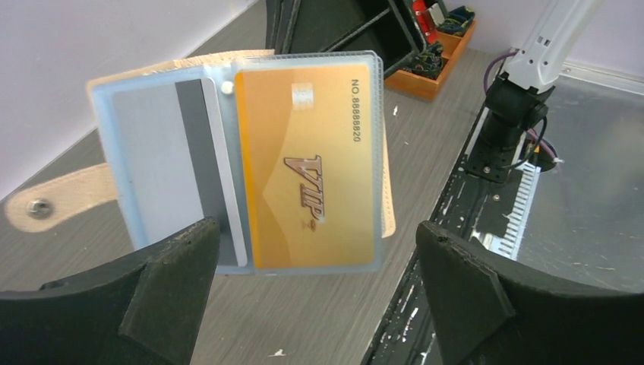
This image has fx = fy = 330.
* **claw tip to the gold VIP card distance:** 1.2 inches.
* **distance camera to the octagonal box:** Not visible.
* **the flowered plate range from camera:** Not in the image.
